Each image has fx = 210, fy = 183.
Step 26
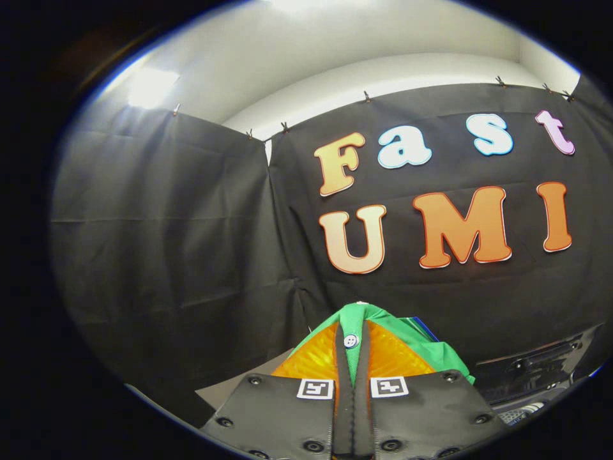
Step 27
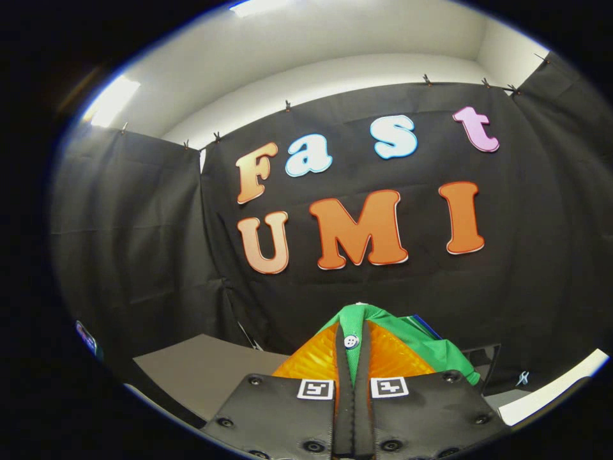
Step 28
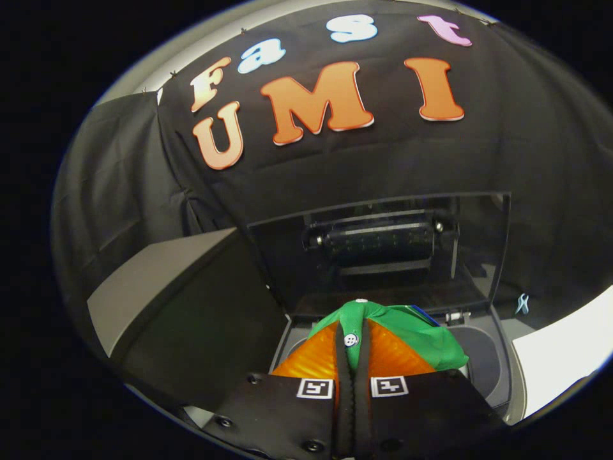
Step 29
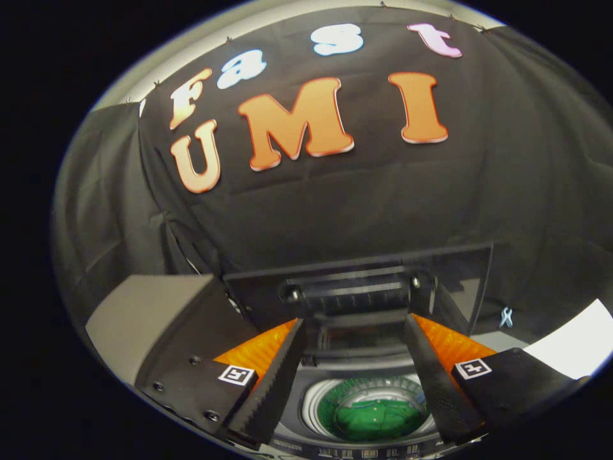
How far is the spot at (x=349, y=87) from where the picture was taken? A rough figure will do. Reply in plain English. 55cm from the camera.
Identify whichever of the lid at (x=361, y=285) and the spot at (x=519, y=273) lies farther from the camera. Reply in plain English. That would be the spot at (x=519, y=273).
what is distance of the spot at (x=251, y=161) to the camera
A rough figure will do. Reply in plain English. I'd say 78cm.
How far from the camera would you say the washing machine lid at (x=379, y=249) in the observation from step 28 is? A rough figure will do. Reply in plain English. Close to 26cm.
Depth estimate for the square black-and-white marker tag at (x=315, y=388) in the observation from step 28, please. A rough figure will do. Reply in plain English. 6cm from the camera.
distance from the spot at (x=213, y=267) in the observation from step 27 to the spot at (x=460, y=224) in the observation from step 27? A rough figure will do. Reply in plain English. Approximately 135cm.
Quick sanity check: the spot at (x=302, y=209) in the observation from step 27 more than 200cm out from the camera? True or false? False
